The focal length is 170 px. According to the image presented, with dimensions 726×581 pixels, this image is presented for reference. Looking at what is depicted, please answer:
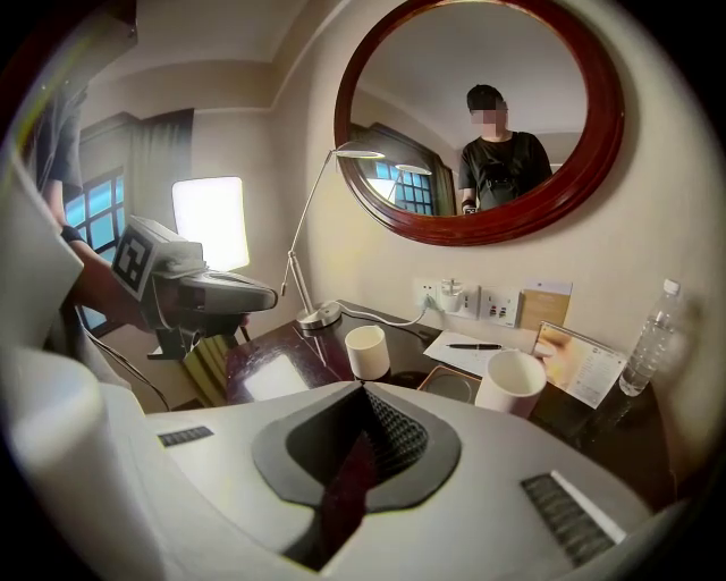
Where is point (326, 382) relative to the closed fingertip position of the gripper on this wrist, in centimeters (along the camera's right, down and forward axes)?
(-8.3, 15.0, 24.9)

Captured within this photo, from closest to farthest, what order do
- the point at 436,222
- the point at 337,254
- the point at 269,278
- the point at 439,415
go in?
the point at 439,415 → the point at 436,222 → the point at 337,254 → the point at 269,278

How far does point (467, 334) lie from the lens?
0.410 meters

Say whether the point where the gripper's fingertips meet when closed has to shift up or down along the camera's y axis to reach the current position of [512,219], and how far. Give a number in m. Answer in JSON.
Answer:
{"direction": "up", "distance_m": 0.192}

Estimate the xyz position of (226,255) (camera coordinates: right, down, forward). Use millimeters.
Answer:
(-610, -163, 617)

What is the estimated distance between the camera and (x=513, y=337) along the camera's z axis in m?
0.320

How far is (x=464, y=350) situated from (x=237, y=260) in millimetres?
914

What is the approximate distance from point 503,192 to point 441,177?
0.141m

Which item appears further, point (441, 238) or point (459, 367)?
point (441, 238)

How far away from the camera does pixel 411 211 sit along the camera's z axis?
1.357ft

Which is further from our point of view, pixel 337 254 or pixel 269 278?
pixel 269 278

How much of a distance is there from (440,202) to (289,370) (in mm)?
562

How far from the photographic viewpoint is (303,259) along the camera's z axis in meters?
1.085

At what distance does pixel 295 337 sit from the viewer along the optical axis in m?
0.562

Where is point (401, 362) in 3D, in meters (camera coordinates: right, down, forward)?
(0.082, 0.163, 0.380)

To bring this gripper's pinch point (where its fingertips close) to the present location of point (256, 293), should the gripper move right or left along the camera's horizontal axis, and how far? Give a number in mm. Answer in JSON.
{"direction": "left", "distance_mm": 107}

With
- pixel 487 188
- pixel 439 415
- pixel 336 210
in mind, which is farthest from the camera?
pixel 336 210

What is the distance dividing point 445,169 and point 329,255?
628 millimetres

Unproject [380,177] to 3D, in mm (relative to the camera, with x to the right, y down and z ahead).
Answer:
(44, -345, 452)

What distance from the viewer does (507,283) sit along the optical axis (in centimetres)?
30.8

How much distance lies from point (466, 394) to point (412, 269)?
0.350 metres

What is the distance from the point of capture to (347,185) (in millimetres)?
541

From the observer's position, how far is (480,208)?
0.291 m

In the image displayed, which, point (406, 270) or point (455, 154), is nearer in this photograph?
point (455, 154)

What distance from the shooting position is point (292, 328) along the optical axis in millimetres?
628

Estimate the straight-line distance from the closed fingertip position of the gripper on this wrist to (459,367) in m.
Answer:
0.314

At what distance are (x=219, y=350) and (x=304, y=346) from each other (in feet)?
2.890
